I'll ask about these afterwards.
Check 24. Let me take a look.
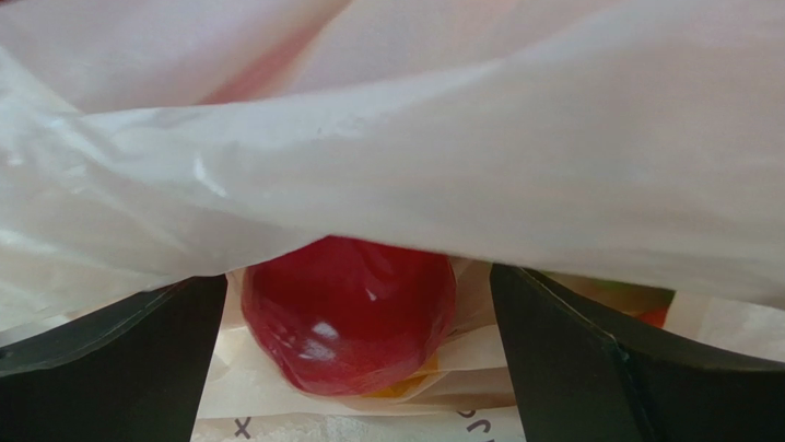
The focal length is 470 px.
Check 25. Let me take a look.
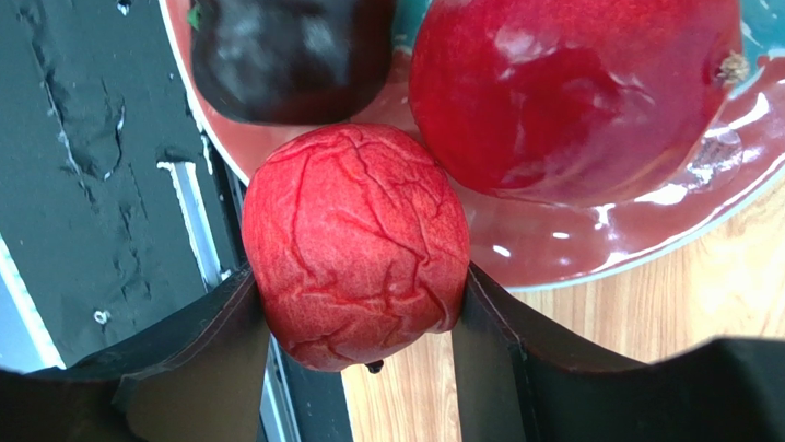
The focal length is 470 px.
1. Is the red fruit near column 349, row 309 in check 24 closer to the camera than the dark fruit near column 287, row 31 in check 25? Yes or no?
No
